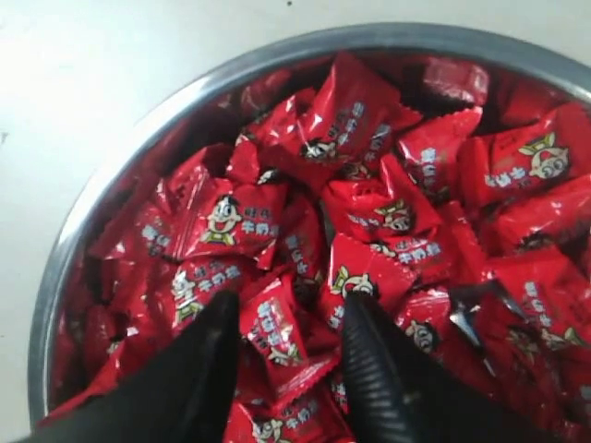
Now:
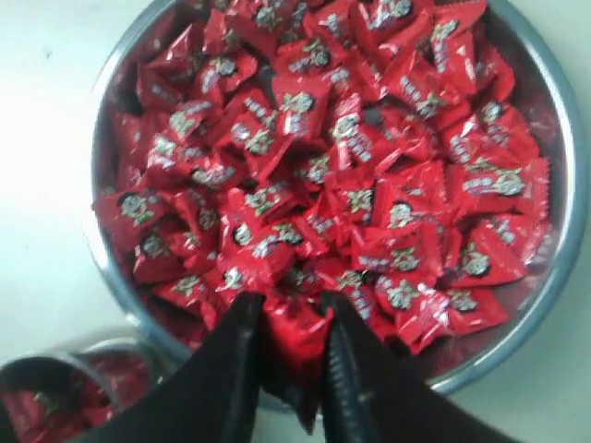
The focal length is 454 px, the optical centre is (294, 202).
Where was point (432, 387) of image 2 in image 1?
on the gripper
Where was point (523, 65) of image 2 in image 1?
out of view
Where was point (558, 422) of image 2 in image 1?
out of view
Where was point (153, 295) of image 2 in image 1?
out of view
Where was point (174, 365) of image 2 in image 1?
on the gripper
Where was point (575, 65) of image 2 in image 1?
out of view
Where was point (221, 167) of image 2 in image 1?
hidden
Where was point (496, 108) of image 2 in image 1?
out of view
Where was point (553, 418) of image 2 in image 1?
out of view
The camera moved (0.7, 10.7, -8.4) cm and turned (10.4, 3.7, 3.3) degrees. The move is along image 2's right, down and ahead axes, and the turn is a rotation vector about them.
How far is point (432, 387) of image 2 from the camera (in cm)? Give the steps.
In image 1: it moves with the camera, so can't triangulate
Estimated depth ≈ 7.4 cm
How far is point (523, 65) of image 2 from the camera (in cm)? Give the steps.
In image 1: out of view, so can't triangulate
Estimated depth ≈ 21.6 cm
